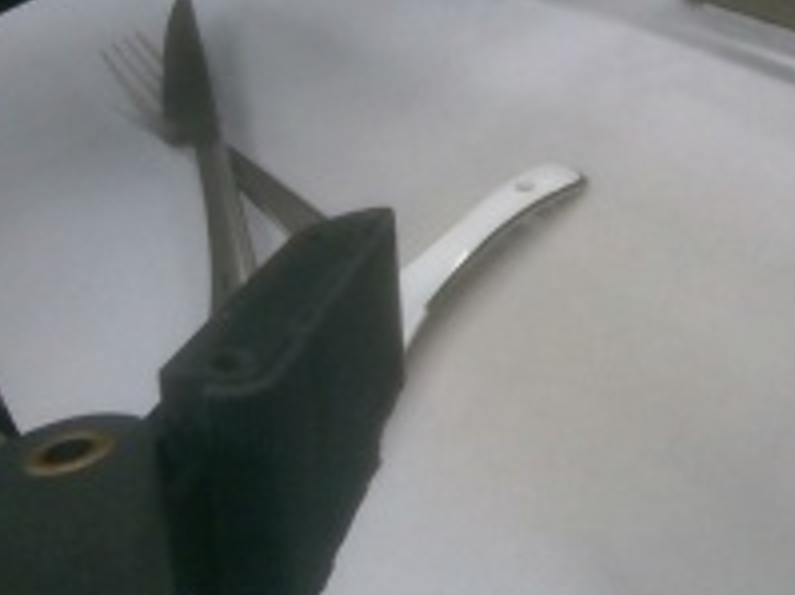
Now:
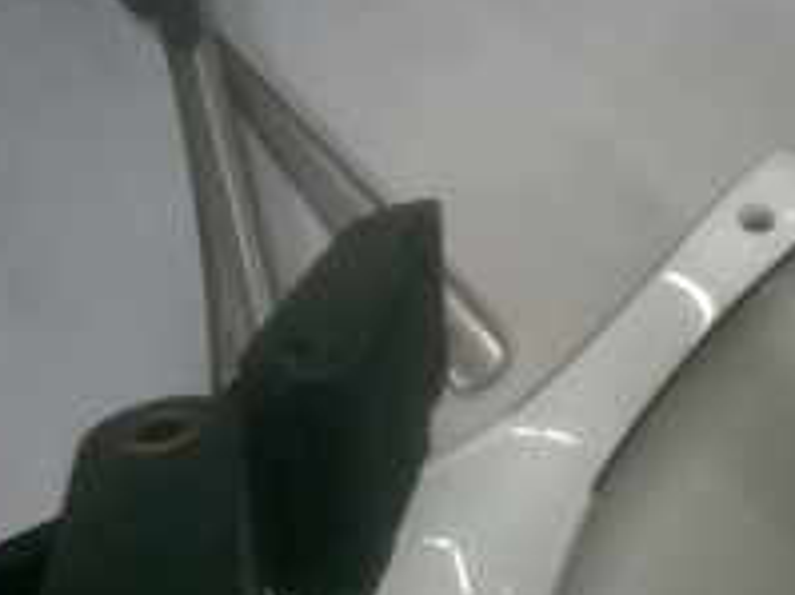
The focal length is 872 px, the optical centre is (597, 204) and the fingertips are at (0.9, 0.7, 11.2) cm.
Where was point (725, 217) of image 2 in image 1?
[508, 186]
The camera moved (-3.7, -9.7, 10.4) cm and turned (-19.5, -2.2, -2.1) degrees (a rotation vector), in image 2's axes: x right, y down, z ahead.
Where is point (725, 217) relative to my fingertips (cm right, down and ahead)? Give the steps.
Same point in image 1: (508, 186)
Lens distortion: small
Corrected for the turn = (508, 186) rotated by (19.5, 2.2, 2.1) degrees = (544, -128)
Disparity in y = -128 - 217 = -345 px
Pixels from centre = -128 - 204 = -332 px
Depth = (focal length × move down - pixels from centre × move ahead) / disparity = (872 × (-9.7) - (-332) × 10.4) / (-345) = (-8458.4 - (-3452.8)) / (-345) = -5005.6 / (-345) = 14.5 cm
Right of the camera = (x - centre x) × depth / focal length = (725 - 597) × 14.5 / 872 = 2.1 cm
Down from the camera = (y - centre y) × depth / focal length = (217 - 204) × 14.5 / 872 = 0.2 cm
From the fingertips = (right, down, depth) - fingertips = (2.1, 0.2, 14.5) - (0.9, 0.7, 11.2) = (1.2, -0.5, 3.3) cm
Between the fingers? no
